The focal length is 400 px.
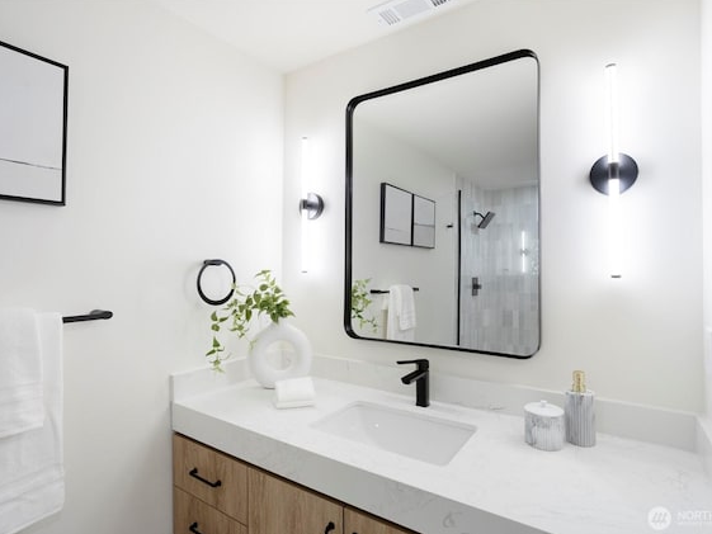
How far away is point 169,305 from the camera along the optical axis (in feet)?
4.96

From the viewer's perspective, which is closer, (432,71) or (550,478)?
(550,478)

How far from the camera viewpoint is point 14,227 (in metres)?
1.13

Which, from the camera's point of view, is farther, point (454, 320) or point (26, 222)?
point (454, 320)

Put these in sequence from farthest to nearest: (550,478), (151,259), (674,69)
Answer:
1. (151,259)
2. (674,69)
3. (550,478)

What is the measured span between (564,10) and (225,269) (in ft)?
5.09

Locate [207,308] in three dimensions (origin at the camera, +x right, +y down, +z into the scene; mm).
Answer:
(-607, 171, 1650)

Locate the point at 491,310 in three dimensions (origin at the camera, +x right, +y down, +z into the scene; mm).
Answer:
(472, 150, 1396)

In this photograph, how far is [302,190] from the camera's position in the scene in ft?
6.30

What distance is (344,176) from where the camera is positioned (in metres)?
1.82

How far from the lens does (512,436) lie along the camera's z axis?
1.21m

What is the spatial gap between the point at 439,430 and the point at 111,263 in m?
1.23

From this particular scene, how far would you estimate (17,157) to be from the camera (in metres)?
1.12

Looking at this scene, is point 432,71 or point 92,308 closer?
point 92,308

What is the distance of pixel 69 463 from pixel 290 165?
4.73 ft

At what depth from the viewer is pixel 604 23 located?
123cm

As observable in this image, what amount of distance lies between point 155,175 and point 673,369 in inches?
69.9

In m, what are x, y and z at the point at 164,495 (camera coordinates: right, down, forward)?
(-0.71, 0.85, 1.50)

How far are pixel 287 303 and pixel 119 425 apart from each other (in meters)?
0.71

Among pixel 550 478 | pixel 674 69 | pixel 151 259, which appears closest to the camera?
pixel 550 478

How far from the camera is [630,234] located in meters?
1.19

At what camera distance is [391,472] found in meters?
0.99

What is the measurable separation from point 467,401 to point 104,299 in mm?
1287
